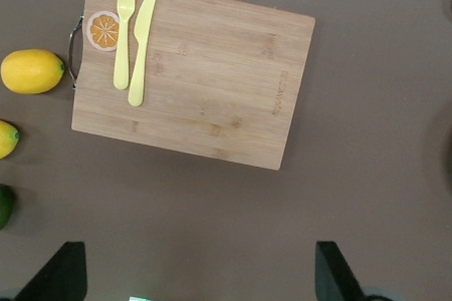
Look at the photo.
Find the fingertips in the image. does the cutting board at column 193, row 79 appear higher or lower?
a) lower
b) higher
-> b
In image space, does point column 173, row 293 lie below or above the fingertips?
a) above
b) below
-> b
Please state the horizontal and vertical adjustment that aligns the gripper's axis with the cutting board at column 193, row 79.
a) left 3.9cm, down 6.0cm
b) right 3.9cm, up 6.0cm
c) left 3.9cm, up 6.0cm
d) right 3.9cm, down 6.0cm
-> c
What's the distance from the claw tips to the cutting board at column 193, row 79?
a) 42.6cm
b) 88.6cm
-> a
